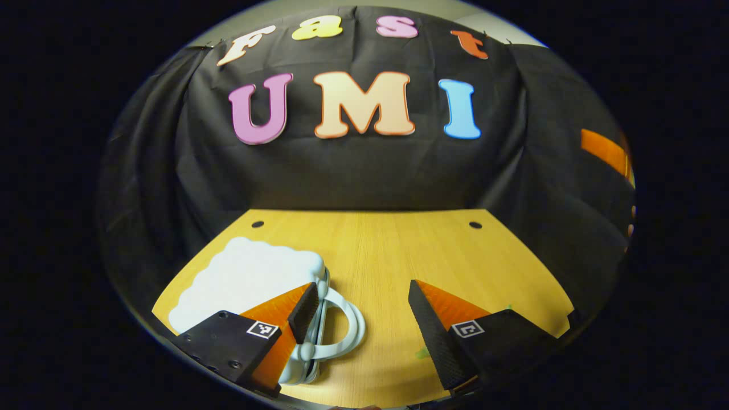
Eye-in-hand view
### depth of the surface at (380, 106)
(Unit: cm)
52.6 cm

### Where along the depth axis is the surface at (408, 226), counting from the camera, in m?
0.581 m

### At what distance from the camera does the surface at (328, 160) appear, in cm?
61.4 cm

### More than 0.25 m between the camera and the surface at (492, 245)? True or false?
True

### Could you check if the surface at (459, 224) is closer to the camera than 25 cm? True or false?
False

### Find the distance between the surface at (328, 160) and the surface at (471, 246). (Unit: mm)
568 mm

